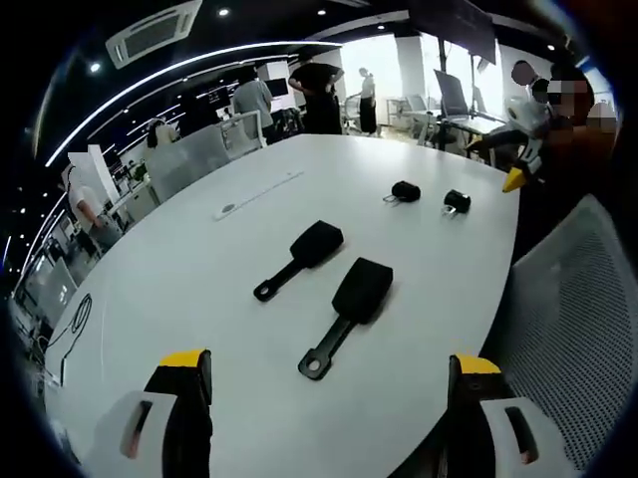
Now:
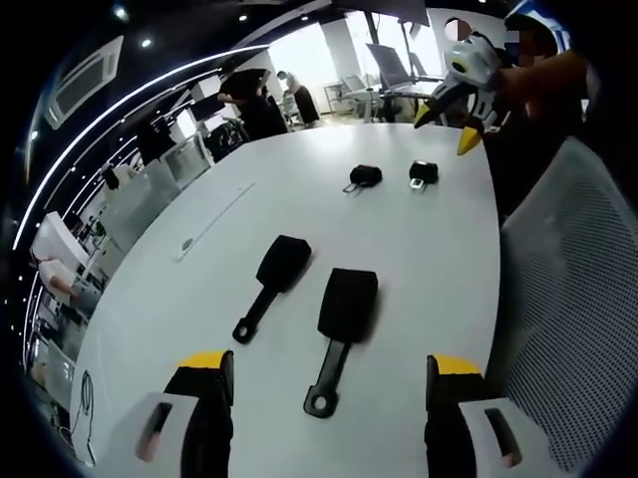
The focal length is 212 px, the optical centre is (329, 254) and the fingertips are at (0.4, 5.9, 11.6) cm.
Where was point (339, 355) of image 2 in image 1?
[343, 329]
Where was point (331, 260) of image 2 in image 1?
[358, 250]
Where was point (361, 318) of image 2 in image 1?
[371, 303]
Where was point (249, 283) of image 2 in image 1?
[281, 254]
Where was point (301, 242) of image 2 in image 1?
[336, 230]
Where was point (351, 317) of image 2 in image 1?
[362, 301]
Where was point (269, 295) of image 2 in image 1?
[296, 267]
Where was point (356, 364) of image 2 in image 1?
[355, 341]
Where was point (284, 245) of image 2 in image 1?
[321, 229]
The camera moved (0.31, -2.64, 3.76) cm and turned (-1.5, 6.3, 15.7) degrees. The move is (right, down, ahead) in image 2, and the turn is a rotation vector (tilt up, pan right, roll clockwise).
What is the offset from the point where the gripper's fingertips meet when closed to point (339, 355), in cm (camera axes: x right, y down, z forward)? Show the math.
Match in image 1: (343, 329)
Lens distortion: too large to triangulate
Depth ≈ 19.2 cm
Right of the camera ≈ 1.0 cm
Down from the camera ≈ 9.9 cm
Offset = (right, down, depth) − fingertips = (1.0, 9.9, 19.2) − (0.4, 5.9, 11.6) = (0.6, 4.0, 7.6) cm
Between the fingers? no
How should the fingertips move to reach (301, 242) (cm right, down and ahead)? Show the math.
Match in image 1: (336, 230)
Lens distortion: small
With the camera's turn undone = (336, 230) rotated by (1.5, -6.3, -15.7) degrees = (305, 226)
Parallax in y = 226 − 242 = -16 px
Pixels from centre = 226 − 254 = -28 px
Depth = (focal length × move down − pixels from centre × move ahead) / parallax = (212 × (-2.64) − (-28) × 3.76) / (-16) = (-559.68 − (-105.28)) / (-16) = -454.4 / (-16) = 28.4 cm
Right of the camera = (x − centre x) × depth / focal length = (301 − 329) × 28.4 / 212 = -3.8 cm
Down from the camera = (y − centre y) × depth / focal length = (242 − 254) × 28.4 / 212 = -1.6 cm
Offset = (right, down, depth) − fingertips = (-3.8, -1.6, 28.4) − (0.4, 5.9, 11.6) = (-4.2, -7.5, 16.8) cm
Between the fingers? no
